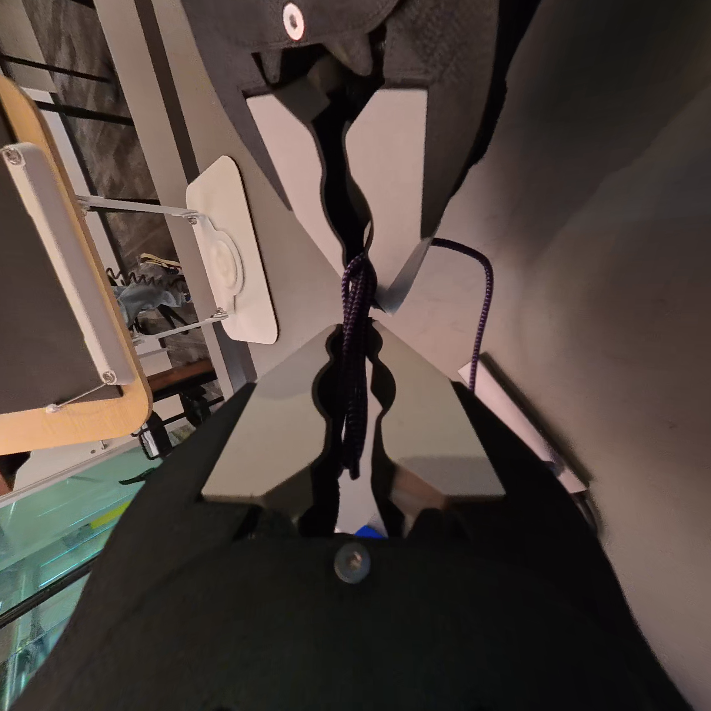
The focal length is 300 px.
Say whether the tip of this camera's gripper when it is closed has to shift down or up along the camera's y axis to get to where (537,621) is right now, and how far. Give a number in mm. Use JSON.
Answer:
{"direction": "down", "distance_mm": 54}

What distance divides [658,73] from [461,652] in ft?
0.679

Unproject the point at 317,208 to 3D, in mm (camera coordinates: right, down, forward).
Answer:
(-15, -58, 118)

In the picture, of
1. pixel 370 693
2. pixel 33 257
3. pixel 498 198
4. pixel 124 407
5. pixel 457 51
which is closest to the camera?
pixel 370 693

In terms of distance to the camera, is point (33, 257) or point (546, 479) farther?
point (33, 257)

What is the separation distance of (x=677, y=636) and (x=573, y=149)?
29.3 cm

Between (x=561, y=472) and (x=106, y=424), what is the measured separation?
0.431 metres

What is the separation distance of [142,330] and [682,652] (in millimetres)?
4747

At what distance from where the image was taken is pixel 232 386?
0.575m

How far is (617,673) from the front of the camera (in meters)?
0.039

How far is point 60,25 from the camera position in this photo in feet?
8.308

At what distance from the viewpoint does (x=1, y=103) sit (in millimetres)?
240

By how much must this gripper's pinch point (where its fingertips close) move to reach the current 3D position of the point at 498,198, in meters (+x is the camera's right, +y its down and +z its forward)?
(0.084, -0.076, 0.023)

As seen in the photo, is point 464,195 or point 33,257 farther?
point 33,257

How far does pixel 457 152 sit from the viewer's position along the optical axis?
0.251 feet

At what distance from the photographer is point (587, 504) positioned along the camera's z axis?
19.2 cm

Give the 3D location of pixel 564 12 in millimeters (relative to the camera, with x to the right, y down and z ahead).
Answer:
(94, -154, 134)

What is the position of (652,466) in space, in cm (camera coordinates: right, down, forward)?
(16.5, 6.2, 16.6)

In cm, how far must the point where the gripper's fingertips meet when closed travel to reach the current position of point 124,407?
31.4

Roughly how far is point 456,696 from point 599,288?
18.4cm

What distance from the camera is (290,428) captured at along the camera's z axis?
0.079 metres

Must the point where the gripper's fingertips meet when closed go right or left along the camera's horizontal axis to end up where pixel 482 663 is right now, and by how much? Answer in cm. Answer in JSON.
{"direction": "right", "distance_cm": 1.7}

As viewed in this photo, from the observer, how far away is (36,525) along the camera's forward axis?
3805 millimetres

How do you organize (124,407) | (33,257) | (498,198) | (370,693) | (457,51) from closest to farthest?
(370,693), (457,51), (498,198), (33,257), (124,407)

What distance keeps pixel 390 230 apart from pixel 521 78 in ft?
0.417

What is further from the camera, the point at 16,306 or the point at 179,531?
the point at 16,306

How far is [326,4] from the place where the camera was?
65 millimetres
